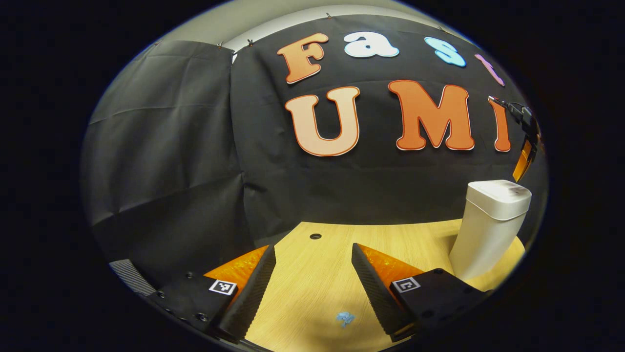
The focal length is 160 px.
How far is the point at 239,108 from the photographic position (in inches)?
24.34

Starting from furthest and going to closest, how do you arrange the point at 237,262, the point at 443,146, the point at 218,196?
1. the point at 218,196
2. the point at 443,146
3. the point at 237,262

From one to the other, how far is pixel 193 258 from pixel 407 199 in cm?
97.4

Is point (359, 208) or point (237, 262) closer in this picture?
point (237, 262)

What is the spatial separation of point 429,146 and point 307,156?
52.0 centimetres

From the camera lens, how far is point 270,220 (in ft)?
2.526

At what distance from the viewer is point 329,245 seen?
1.911ft

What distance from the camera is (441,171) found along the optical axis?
1.507ft

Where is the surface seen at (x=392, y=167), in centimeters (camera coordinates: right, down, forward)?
(32.3, -5.3, 56.4)

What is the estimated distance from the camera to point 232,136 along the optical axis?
25.77 inches

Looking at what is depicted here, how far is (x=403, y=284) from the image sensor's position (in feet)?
0.199

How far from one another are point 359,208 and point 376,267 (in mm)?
602

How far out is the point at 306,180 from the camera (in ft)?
2.361

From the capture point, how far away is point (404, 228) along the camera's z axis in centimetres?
60.7

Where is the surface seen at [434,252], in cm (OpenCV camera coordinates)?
(44.3, 29.9, 37.4)

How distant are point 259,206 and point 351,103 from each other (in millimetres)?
667

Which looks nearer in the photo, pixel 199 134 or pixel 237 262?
pixel 237 262
